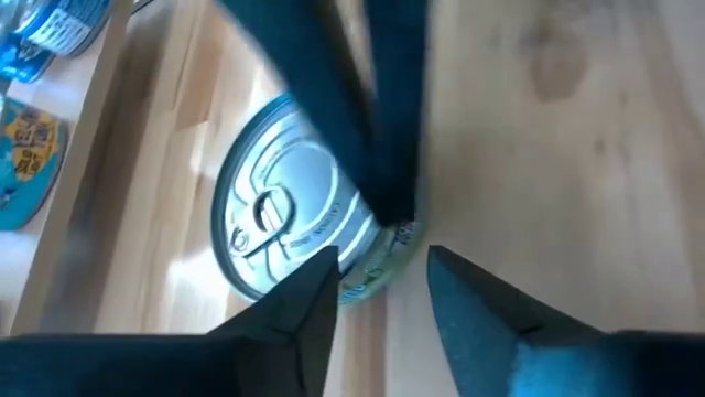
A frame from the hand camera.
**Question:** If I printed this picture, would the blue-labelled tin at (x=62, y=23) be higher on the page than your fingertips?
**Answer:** Yes.

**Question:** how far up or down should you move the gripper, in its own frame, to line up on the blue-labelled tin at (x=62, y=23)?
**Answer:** Shift 8.8cm up.

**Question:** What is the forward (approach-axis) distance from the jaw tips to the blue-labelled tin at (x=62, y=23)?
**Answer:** 17.8cm in the pointing direction.

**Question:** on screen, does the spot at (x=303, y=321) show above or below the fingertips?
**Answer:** In the picture, the spot at (x=303, y=321) is below the fingertips.

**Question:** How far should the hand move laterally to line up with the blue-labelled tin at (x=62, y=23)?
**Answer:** Approximately 21.6cm left.

